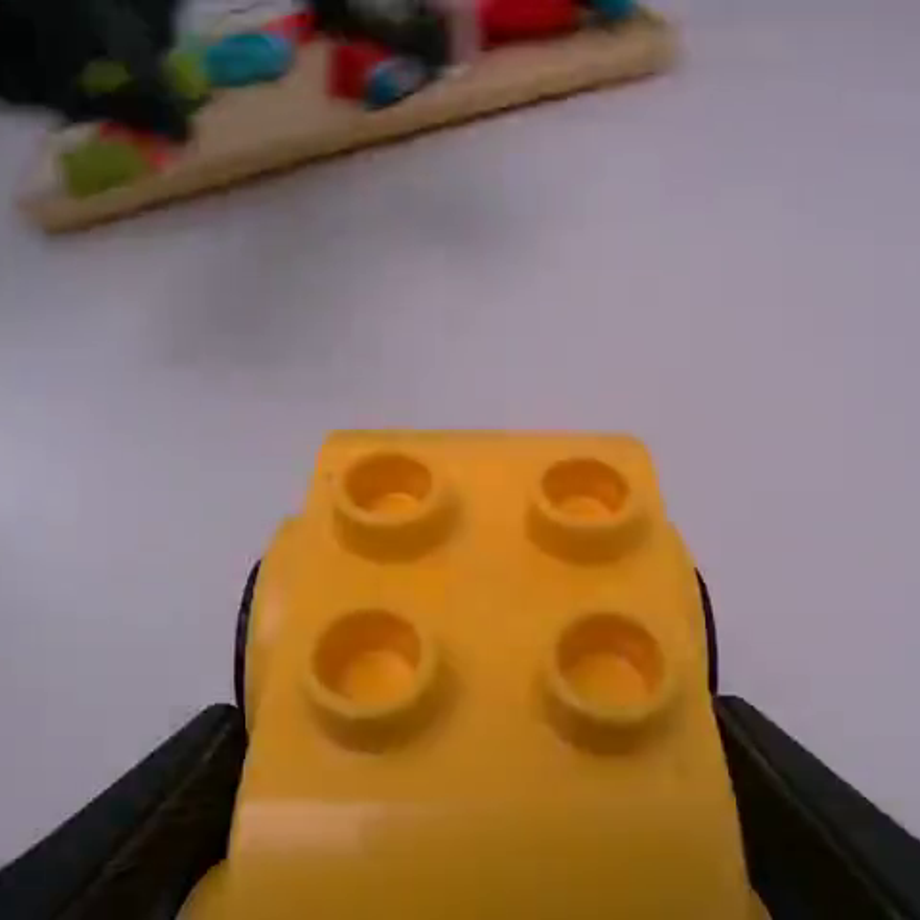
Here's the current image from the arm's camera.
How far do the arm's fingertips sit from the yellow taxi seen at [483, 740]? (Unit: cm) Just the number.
3.1
